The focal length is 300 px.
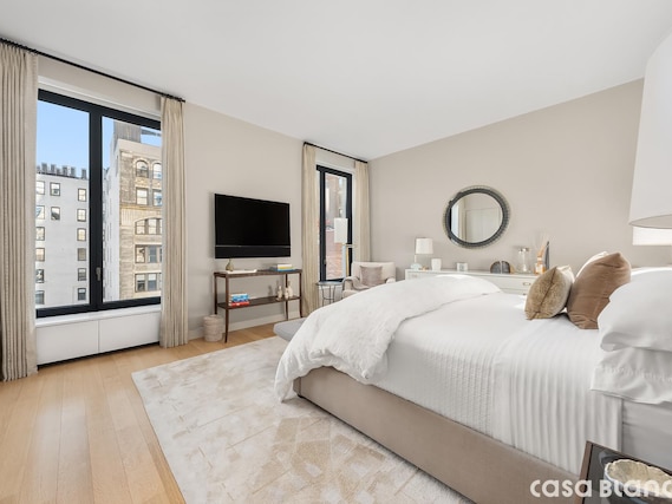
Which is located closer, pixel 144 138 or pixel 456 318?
pixel 456 318

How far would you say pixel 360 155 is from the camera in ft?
18.0

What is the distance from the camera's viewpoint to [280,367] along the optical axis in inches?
79.8

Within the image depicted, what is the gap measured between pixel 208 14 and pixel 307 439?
300 cm

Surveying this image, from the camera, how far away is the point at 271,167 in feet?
14.1

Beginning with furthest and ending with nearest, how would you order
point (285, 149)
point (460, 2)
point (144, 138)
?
point (285, 149) > point (144, 138) > point (460, 2)

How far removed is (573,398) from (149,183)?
4.05 metres

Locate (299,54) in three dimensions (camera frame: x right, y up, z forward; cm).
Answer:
(-34, 177, 264)

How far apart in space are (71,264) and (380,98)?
380cm

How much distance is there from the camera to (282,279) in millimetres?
4519

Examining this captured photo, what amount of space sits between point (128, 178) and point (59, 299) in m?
1.44

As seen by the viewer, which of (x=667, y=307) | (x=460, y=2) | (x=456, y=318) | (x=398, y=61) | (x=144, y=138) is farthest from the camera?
(x=144, y=138)

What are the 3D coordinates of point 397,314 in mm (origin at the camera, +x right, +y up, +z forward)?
(332, -345, 1650)

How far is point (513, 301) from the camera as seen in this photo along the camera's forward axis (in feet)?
7.37

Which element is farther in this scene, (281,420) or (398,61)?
(398,61)

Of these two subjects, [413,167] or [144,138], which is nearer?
[144,138]

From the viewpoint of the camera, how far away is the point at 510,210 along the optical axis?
162 inches

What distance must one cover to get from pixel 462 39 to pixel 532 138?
2.04 metres

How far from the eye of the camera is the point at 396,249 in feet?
17.6

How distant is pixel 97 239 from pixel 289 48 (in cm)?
272

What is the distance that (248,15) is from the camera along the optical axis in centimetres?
219

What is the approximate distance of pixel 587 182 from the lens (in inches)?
139

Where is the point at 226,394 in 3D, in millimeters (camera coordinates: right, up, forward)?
(-825, -1067, 2165)
